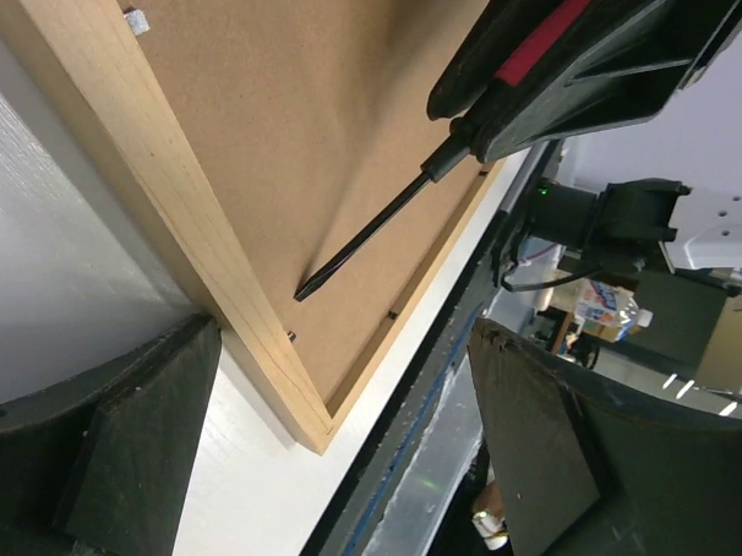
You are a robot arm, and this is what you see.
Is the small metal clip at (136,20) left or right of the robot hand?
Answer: left
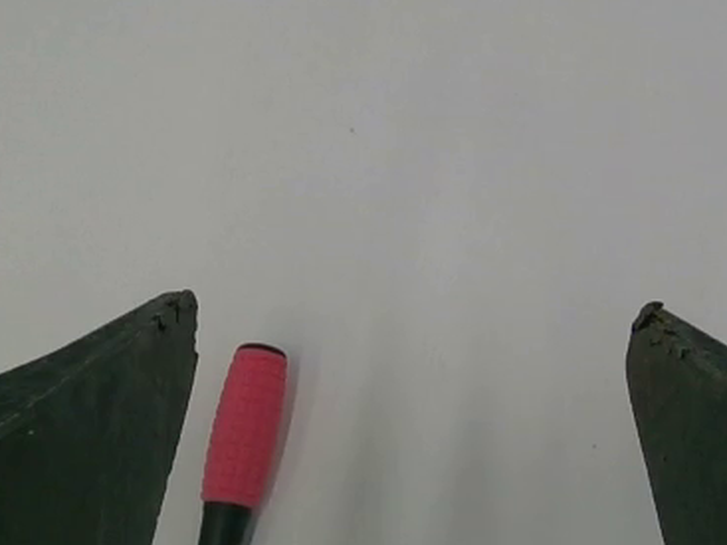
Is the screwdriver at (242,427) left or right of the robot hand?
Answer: left
